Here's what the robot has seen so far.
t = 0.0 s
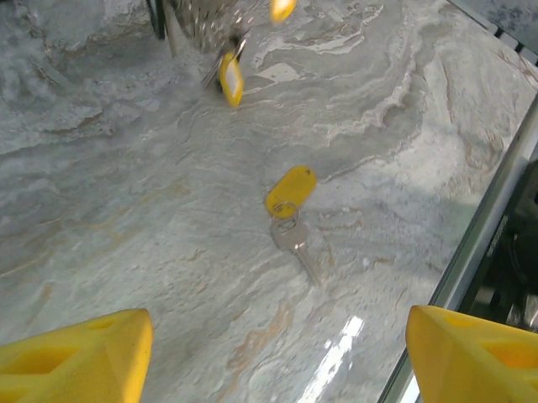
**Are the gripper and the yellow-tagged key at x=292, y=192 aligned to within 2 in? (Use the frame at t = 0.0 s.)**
Yep.

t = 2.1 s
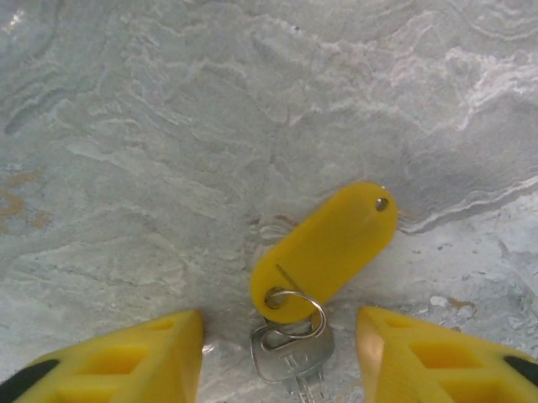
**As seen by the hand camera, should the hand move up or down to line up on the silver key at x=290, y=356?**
Down.

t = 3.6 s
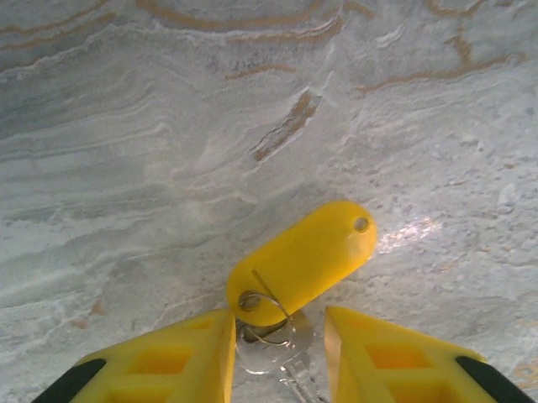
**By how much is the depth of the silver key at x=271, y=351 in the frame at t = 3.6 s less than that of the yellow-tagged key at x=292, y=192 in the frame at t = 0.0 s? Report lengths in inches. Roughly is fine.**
6 in.

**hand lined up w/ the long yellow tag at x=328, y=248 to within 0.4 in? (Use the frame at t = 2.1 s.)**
Nope.

